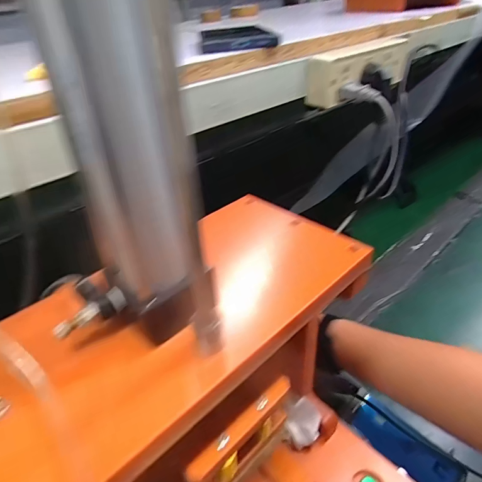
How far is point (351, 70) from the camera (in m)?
0.412
